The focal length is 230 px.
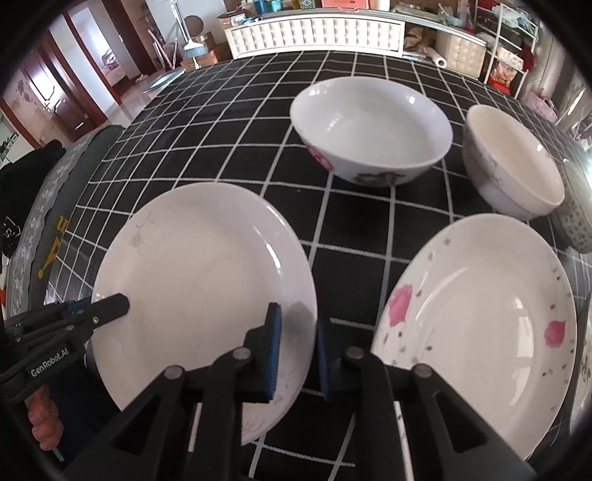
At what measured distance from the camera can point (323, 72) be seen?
24.4 centimetres

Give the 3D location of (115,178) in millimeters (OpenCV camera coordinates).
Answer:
(-250, -100, 226)

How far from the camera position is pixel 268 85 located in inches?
9.63

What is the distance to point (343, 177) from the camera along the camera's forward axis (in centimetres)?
13.3

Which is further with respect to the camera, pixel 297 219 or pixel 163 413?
pixel 297 219

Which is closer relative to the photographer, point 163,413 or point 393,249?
point 163,413

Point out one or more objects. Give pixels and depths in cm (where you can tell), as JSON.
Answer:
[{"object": "smaller bowl", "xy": [514, 158]}, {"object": "large white bowl", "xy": [374, 125], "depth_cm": 15.3}, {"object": "shelf rack", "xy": [493, 51]}, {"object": "small patterned cup", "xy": [577, 207]}, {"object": "pink-flowered plate", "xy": [477, 318], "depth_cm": 10.5}, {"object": "white cabinet", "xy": [315, 29]}]

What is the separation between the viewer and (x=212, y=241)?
0.15m

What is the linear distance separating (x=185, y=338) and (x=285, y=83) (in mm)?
308

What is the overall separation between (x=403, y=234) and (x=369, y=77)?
0.430 ft

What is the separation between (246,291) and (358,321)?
6.9 cm

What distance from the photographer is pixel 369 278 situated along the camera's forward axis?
0.435 feet

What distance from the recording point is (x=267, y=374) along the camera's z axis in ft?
0.22

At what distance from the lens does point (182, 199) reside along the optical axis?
14.4 cm

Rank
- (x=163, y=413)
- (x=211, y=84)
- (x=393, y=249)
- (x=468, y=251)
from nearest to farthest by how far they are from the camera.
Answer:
(x=163, y=413)
(x=468, y=251)
(x=393, y=249)
(x=211, y=84)

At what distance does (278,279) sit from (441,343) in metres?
0.10

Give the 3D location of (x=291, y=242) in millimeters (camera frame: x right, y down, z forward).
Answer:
(-3, -5, 118)

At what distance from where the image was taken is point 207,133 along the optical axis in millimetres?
218
